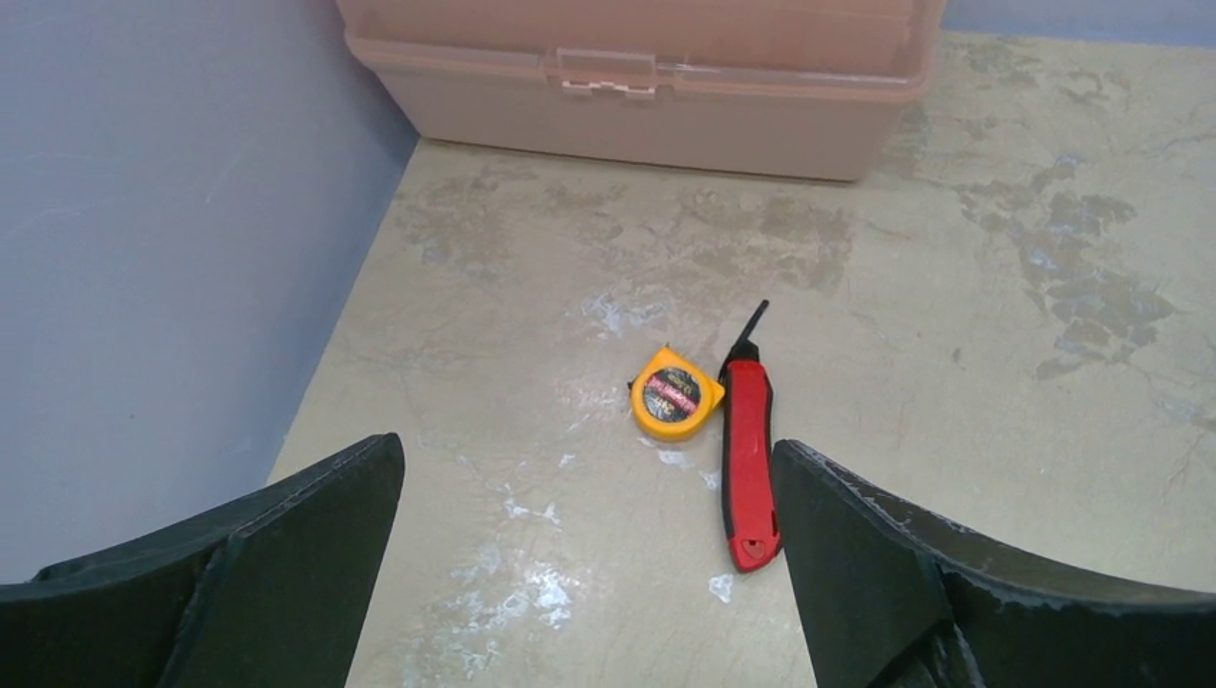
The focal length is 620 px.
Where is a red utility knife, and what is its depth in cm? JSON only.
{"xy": [749, 512], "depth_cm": 39.4}
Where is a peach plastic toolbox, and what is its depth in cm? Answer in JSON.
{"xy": [762, 86], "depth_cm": 41.7}
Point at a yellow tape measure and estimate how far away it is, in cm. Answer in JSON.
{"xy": [677, 394], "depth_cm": 43.0}
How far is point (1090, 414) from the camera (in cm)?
41.7
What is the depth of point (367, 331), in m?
0.501
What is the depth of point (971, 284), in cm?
46.4
